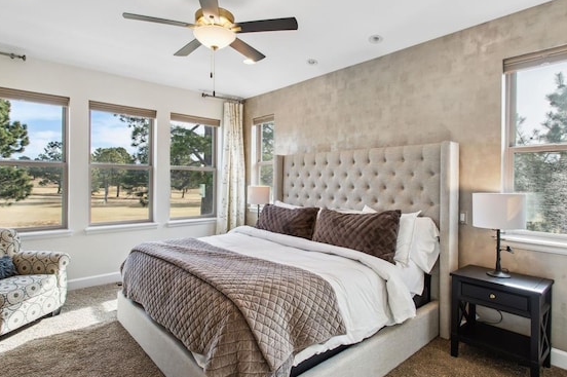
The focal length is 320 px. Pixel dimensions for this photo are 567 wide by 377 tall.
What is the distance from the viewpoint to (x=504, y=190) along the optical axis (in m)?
2.80

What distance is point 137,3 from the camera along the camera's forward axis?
253 centimetres

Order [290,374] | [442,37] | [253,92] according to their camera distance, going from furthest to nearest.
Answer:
1. [253,92]
2. [442,37]
3. [290,374]

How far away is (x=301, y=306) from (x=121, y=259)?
3392 mm

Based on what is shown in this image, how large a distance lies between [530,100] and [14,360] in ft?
14.9

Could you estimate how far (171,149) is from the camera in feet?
15.7

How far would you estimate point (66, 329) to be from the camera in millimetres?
2853

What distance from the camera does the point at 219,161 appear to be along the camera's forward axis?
17.5 feet

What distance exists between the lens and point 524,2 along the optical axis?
8.42 feet

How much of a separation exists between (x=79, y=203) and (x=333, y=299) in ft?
11.5

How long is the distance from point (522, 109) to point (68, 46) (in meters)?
4.34

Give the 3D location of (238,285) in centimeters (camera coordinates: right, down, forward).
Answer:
(-26, 56, 184)

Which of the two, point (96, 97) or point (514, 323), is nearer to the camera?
point (514, 323)

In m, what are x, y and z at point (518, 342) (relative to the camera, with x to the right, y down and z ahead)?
(1.74, 1.15, 2.46)

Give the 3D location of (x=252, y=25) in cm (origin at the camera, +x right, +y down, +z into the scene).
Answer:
(-22, -113, 224)

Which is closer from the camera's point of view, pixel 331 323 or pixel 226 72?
pixel 331 323

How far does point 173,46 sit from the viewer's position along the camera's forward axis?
132 inches

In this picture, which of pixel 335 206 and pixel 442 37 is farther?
pixel 335 206

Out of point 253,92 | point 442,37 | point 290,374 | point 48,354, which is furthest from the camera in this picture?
point 253,92

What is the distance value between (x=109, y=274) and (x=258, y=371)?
343 centimetres

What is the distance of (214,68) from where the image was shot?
3.95 meters

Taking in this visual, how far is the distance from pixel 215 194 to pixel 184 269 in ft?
10.7

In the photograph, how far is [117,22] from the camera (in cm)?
281
